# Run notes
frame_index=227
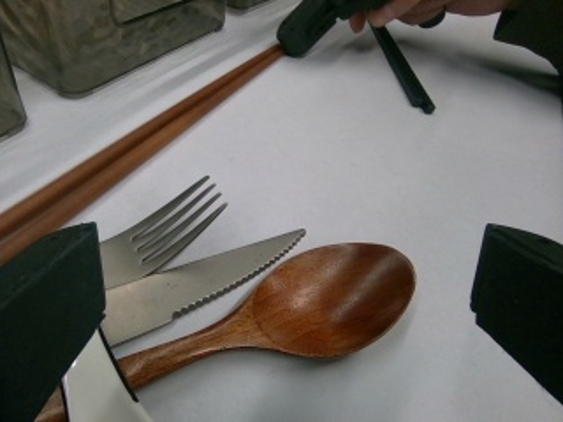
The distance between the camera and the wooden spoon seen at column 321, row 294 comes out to 142 mm.
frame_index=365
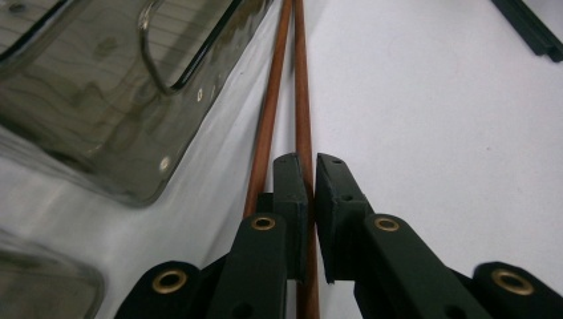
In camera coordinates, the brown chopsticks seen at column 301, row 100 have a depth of 133 mm.
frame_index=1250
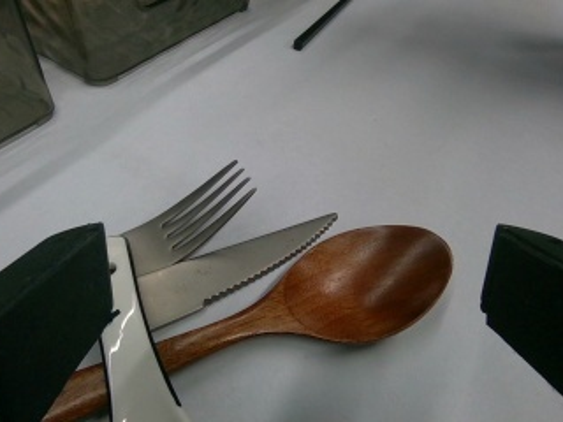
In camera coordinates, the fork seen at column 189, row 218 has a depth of 157 mm.
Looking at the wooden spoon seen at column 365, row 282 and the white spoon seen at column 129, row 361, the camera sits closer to the white spoon.
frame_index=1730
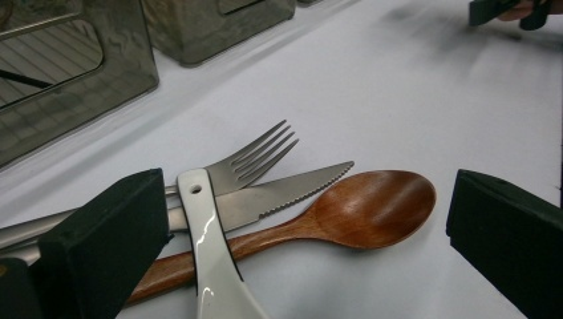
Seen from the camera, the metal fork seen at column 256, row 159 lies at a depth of 174 mm.
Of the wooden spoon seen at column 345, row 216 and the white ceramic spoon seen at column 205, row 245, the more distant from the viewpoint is the wooden spoon.
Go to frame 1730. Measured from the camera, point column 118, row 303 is 63 mm away.
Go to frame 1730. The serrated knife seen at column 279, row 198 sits 155 mm from the camera.
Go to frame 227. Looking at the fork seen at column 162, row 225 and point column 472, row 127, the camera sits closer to the fork seen at column 162, row 225.
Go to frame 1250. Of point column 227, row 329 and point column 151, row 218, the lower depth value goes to point column 227, row 329.
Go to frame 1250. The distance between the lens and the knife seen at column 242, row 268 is 145 mm.
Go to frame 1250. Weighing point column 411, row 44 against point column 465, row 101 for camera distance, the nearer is point column 465, row 101.
